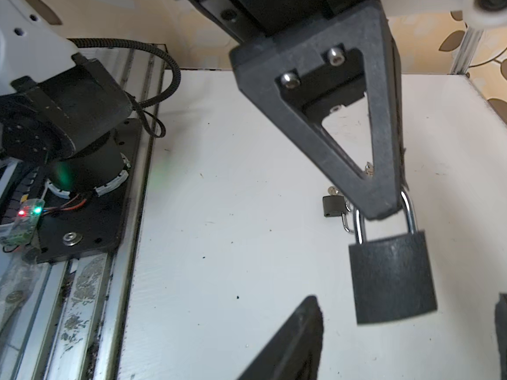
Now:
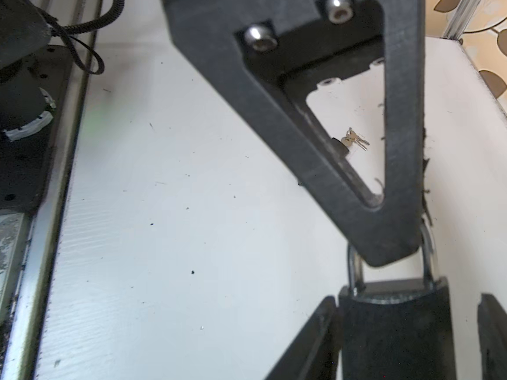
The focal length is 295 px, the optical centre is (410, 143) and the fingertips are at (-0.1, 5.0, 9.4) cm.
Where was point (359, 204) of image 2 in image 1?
[357, 178]
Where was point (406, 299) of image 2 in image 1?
[394, 240]
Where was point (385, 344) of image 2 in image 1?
[382, 273]
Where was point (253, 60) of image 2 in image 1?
[286, 94]
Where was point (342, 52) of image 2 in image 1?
[342, 84]
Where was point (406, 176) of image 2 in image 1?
[386, 156]
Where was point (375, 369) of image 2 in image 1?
[375, 291]
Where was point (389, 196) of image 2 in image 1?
[376, 170]
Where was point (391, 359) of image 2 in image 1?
[386, 282]
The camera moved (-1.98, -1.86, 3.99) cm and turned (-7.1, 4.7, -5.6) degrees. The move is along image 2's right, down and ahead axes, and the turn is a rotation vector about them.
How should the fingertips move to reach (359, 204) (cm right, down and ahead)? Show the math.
Same point in image 1: (357, 178)
Lens distortion: small
Without the rotation = (357, 178) rotated by (7.1, -4.7, 5.6) degrees = (331, 135)
Shift in y = 135 - 204 = -69 px
Pixels from centre = 135 - 143 = -8 px
Depth = (focal length · move down - pixels from centre · move ahead) / shift = (295 · (-1.86) - (-8) · 3.99) / (-69) = (-548.7 - (-31.92)) / (-69) = -516.78 / (-69) = 7.5 cm
Right of the camera = (x - centre x) · depth / focal length = (359 - 410) · 7.5 / 295 = -1.3 cm
Down from the camera = (y - centre y) · depth / focal length = (204 - 143) · 7.5 / 295 = 1.6 cm
From the fingertips = (right, down, depth) - fingertips = (-1.3, 1.6, 7.5) - (-0.1, 5.0, 9.4) = (-1.2, -3.4, -1.9) cm
Would closing now pinch that exact spot? no
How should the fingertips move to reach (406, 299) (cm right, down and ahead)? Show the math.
Same point in image 1: (394, 240)
Lens distortion: small
Without the rotation = (394, 240) rotated by (7.1, -4.7, 5.6) degrees = (363, 198)
Shift in y = 198 - 299 = -101 px
Pixels from centre = 198 - 143 = 55 px
Depth = (focal length · move down - pixels from centre · move ahead) / shift = (295 · (-1.86) - 55 · 3.99) / (-101) = (-548.7 - 219.45) / (-101) = -768.15 / (-101) = 7.6 cm
Right of the camera ≈ -0.1 cm
Down from the camera ≈ 3.8 cm
From the fingertips = (right, down, depth) - fingertips = (-0.1, 3.8, 7.6) - (-0.1, 5.0, 9.4) = (0.0, -1.2, -1.8) cm
Would closing now pinch that exact spot? no
